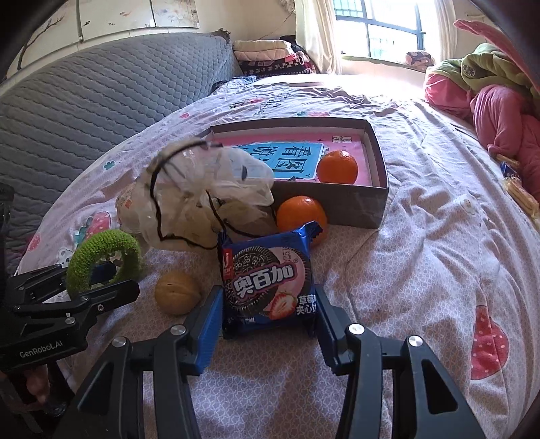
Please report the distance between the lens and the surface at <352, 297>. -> 4.7 inches
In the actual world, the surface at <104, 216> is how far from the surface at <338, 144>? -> 14.3 inches
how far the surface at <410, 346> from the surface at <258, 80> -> 67.5 inches
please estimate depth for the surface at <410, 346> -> 2.2 inches
